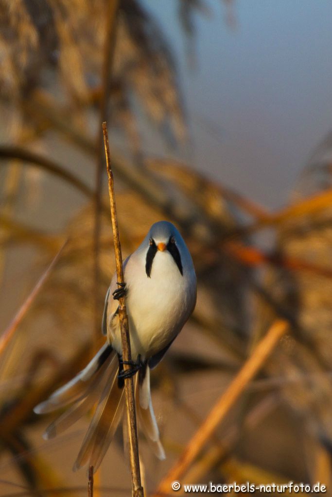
Is the bird more than 18 centimeters from where the picture was taken?
A: Yes B: No
A
Depth of the point at (103, 415) from the viewer?
A: 87.0 centimeters B: 36.6 centimeters C: 56.5 centimeters D: 23.8 centimeters
B
Guess how far the point at (131, 303) is from the lens.
A: 16.9 centimeters B: 34.8 centimeters
B
Distance of the point at (157, 315) from camera < 20 centimeters?
A: Yes B: No
B
Tell me the distance from the viewpoint to the point at (177, 277).
A: 67.5 centimeters B: 270.7 centimeters C: 33.7 centimeters D: 135.2 centimeters
C
